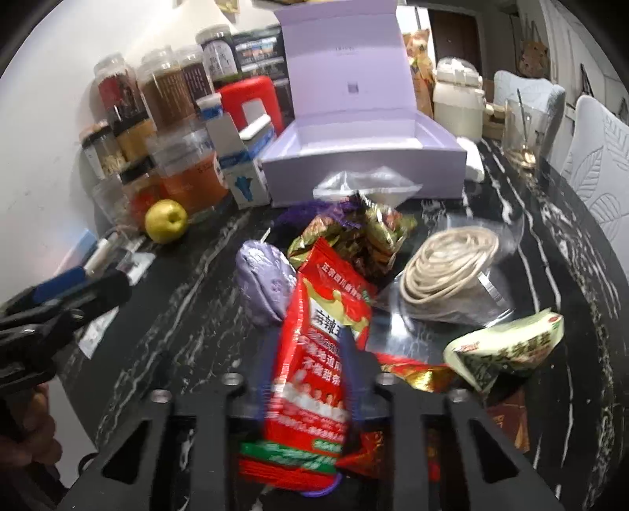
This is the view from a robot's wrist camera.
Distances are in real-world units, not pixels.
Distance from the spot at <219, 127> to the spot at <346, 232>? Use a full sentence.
The distance of the spot at <346, 232> from the spot at <219, 127> is about 18.4 centimetres.
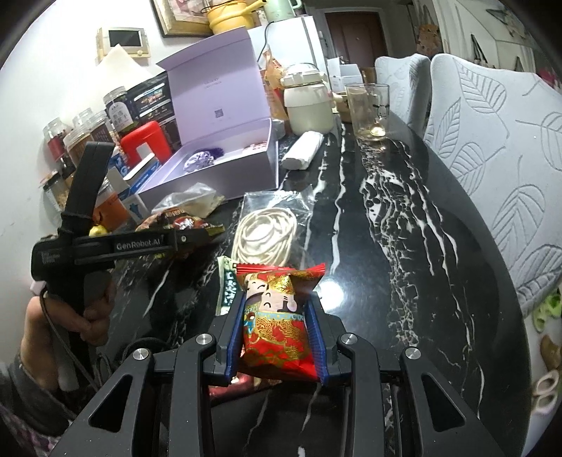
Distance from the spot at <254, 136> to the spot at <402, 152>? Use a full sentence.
The distance of the spot at <402, 152> from the spot at <254, 136> is about 30.8 centimetres.
